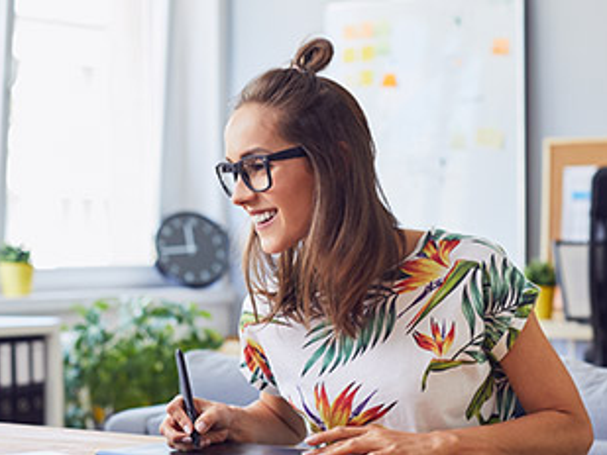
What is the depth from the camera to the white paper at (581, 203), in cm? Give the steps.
Edges: (580, 165), (571, 241)
Real size across the line of sight ≈ 29.4 cm
Size in pixels = √((580 − 571)² + (241 − 165)²) = 77 px
Focal length ≈ 1290 px
Distance from the camera = focal length × real size ÷ size in pixels = 1290 × 29.4 ÷ 77 = 492.5 cm
